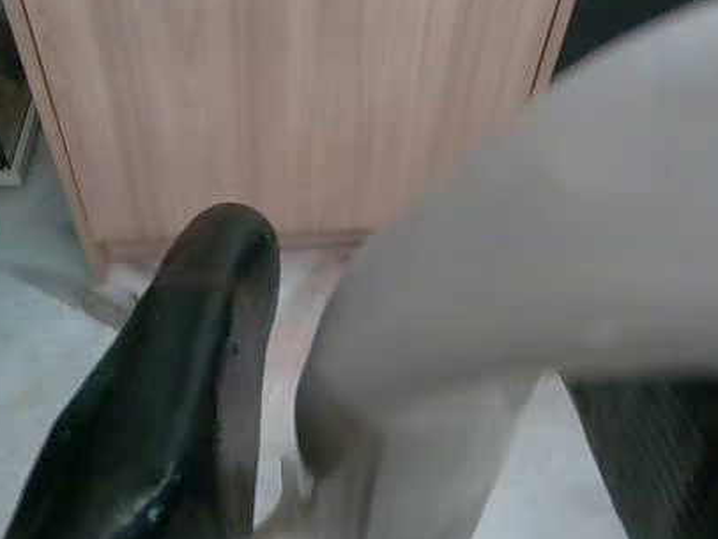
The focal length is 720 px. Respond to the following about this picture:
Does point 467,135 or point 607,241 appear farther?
point 467,135

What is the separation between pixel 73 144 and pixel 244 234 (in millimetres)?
772

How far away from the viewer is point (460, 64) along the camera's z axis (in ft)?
2.49

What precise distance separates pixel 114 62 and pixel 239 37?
13.0 centimetres

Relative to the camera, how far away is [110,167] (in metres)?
0.81

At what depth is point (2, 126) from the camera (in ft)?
3.42

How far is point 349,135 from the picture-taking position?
0.81 metres

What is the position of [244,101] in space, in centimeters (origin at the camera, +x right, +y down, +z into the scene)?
(-12.3, -18.1, 76.7)

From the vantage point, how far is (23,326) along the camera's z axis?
93.4cm

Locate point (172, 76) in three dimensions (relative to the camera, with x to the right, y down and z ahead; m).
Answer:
(-0.193, -0.200, 0.732)

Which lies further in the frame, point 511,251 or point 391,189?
point 391,189

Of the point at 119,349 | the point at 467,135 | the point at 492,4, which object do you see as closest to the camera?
the point at 119,349

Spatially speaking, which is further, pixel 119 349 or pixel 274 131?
pixel 274 131

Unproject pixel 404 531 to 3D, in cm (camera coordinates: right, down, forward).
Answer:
(0.7, 3.9, 10.7)

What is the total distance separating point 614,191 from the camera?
8.2 centimetres

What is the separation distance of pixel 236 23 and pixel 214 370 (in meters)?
0.69

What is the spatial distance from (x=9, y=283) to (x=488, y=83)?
0.69 metres

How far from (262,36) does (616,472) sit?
2.238 feet

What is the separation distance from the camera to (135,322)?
2.82 inches

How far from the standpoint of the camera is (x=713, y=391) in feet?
0.26

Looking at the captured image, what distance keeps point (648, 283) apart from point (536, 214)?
0.01 m

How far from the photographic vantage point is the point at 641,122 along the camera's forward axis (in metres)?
0.08

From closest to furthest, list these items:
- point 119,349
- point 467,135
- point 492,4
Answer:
point 119,349
point 492,4
point 467,135
